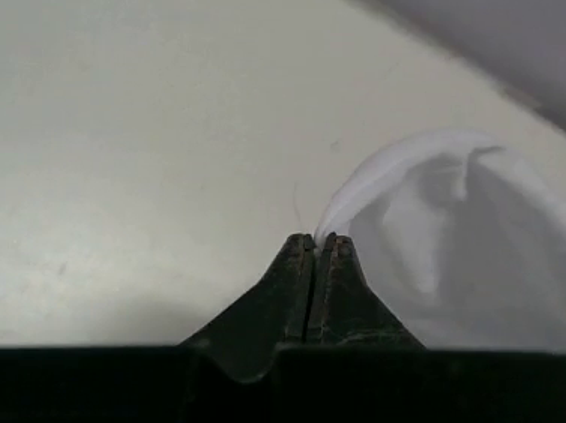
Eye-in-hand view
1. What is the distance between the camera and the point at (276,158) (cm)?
About 52.0 cm
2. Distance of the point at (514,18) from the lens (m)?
About 0.616 m
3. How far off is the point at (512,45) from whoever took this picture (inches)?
About 25.6 in
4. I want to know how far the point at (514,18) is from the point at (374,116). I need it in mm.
About 200 mm
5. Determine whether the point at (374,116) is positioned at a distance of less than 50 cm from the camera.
Nope
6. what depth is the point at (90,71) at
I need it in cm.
About 46.4 cm
